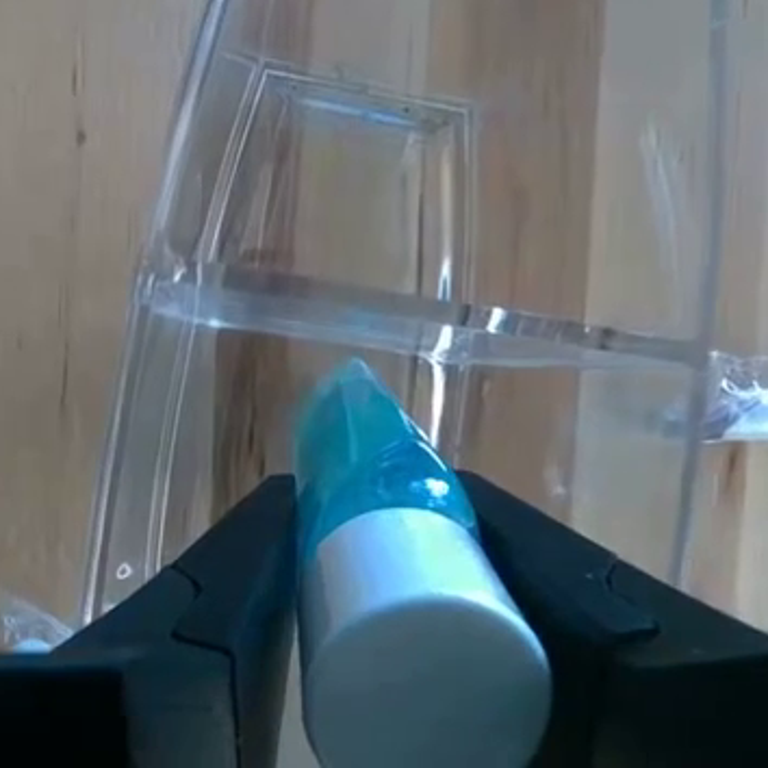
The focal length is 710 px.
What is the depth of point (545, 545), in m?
0.079
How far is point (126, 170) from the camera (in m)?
0.149
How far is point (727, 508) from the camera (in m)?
0.173
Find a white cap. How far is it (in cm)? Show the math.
Location: (421, 656)
Endpoints: (300, 637), (536, 637)
Size in the image = 536 - 300 = 236 px
True size ≈ 2.2 cm
Depth = focal length × true size / size in the image = 710 × 2.2 / 236 = 6.6 cm
